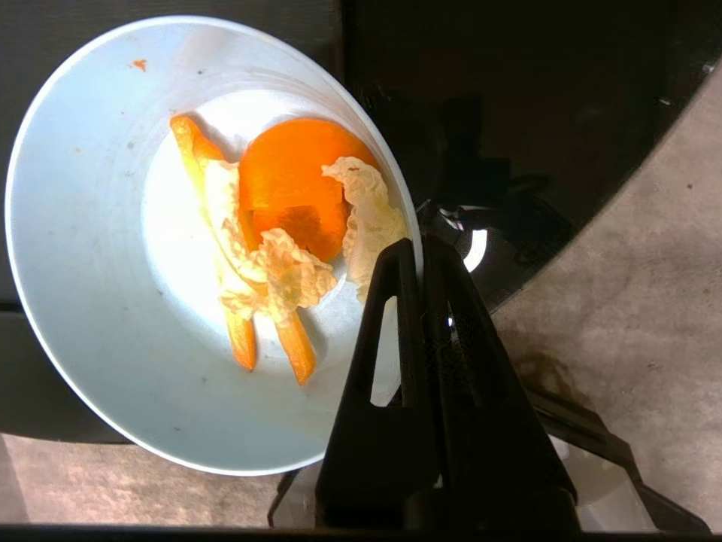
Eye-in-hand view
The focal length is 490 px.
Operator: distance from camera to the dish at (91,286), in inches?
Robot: It's about 6.5 inches away.
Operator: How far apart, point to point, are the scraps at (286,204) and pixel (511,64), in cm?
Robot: Roughly 15.9 centimeters in a straight line.
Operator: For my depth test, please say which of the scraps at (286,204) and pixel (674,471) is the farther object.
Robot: The farther one is pixel (674,471).
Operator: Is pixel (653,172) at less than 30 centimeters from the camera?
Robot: no
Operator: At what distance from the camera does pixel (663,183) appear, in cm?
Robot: Close to 65.3 centimeters.
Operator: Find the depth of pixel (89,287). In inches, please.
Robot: Around 6.5 inches.
